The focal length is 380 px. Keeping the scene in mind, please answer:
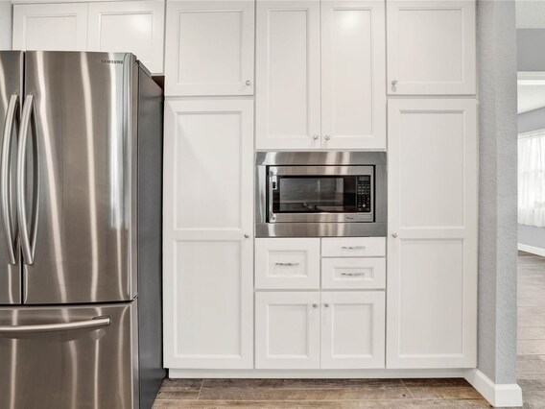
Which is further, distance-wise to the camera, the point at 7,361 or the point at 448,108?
the point at 448,108

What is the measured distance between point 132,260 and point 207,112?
960 millimetres

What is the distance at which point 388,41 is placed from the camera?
7.34 feet

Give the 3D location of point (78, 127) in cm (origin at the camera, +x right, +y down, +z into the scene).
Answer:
(-90, -36, 172)

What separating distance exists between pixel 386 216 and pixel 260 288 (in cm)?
85

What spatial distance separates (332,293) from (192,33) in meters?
1.74

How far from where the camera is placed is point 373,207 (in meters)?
2.26

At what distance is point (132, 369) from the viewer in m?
1.77

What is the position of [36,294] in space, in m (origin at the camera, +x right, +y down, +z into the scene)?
(-1.09, 0.42, 1.71)

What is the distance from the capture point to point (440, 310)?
2254 mm

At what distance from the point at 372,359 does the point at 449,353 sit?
0.46m

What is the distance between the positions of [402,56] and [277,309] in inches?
65.5

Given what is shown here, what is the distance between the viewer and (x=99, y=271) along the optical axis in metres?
1.74

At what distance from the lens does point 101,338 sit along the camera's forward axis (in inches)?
68.9

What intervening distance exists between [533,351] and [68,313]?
312cm

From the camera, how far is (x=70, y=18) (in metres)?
2.24

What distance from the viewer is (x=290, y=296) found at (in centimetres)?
223

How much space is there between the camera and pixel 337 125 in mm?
2232

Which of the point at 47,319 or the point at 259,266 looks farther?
the point at 259,266

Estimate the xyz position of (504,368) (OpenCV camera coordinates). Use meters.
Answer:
(1.27, 0.90, 2.11)

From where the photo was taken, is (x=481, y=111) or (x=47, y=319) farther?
(x=481, y=111)
